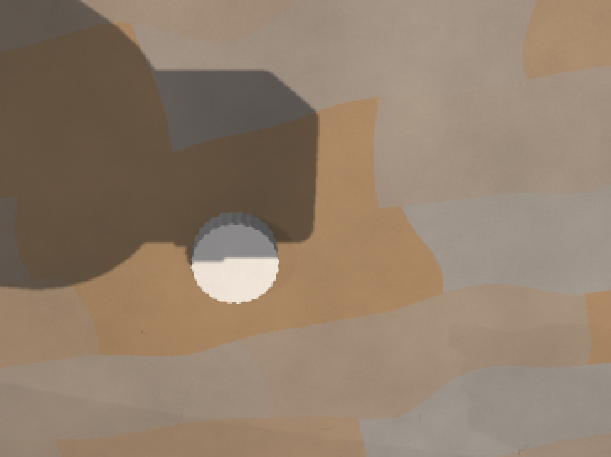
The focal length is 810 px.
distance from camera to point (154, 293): 31.5 cm
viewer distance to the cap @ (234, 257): 29.9 cm
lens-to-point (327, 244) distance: 31.3 cm
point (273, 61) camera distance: 28.5 cm
